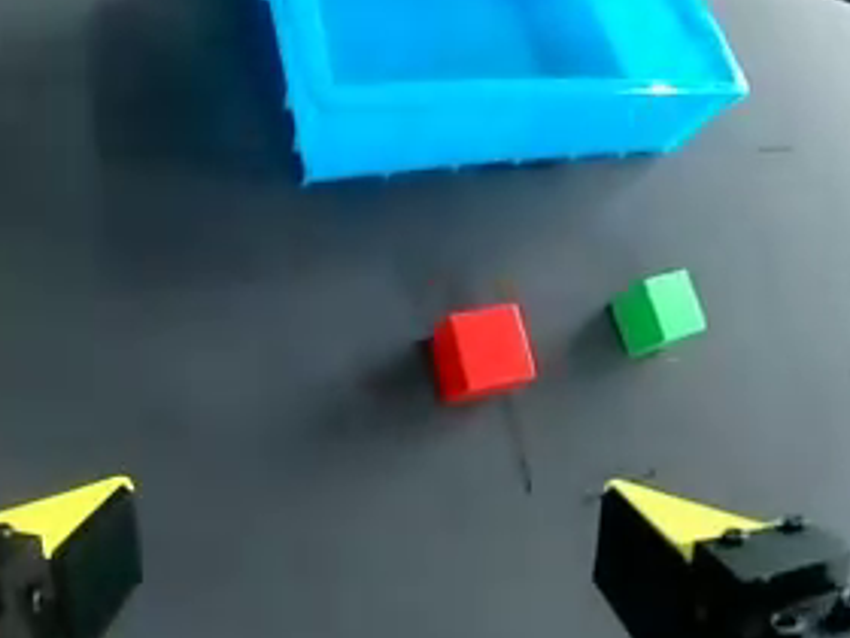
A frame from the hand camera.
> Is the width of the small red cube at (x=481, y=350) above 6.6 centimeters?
No
